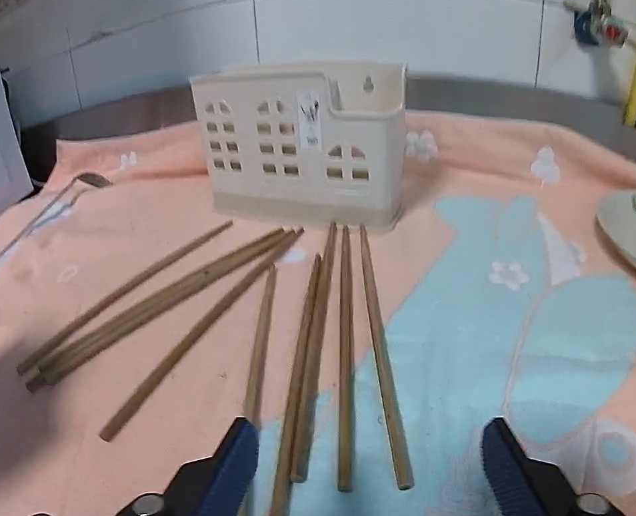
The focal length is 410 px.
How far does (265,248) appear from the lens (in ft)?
1.132

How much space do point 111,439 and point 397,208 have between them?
30.0 cm

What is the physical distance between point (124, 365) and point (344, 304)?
0.520 feet

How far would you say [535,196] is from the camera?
1.324 feet

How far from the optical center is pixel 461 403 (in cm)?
20.3

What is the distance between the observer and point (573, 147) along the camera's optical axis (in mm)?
386

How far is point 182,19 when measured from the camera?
0.458 metres

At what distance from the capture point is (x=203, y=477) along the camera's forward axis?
0.258 ft

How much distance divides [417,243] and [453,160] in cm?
15.9

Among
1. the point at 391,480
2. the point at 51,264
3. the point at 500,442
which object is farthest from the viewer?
the point at 51,264

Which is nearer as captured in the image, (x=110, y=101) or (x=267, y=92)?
(x=267, y=92)

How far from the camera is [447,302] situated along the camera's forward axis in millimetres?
276

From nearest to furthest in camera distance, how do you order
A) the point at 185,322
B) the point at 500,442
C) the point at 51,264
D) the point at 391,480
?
the point at 500,442 < the point at 391,480 < the point at 185,322 < the point at 51,264

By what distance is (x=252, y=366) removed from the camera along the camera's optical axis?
23.6cm

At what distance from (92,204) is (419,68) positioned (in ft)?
1.419

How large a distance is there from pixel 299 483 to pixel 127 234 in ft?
1.075

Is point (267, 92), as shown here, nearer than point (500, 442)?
No

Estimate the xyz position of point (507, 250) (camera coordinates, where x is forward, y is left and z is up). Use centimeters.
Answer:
(32.6, -16.1, 1.0)

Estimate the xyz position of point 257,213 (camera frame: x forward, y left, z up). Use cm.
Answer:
(39.7, 5.9, 4.4)

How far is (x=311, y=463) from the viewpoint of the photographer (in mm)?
184

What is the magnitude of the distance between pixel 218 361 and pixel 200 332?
0.098 ft

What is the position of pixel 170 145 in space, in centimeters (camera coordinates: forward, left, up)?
(52.1, 20.2, 15.7)

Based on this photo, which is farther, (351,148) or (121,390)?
(351,148)
